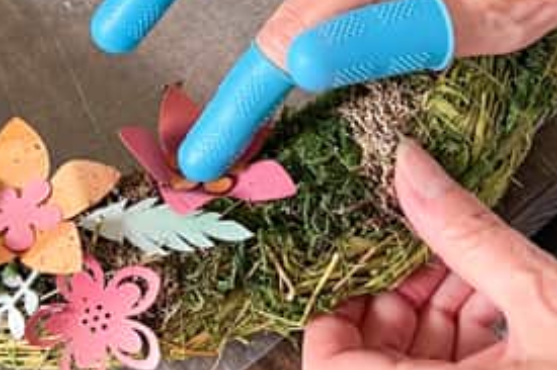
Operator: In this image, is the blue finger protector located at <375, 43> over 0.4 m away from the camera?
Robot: Yes
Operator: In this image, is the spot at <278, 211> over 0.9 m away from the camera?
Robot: No
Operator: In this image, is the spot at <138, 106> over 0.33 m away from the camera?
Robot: Yes
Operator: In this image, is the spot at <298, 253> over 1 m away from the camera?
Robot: No
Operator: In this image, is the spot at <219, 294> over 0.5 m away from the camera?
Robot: Yes
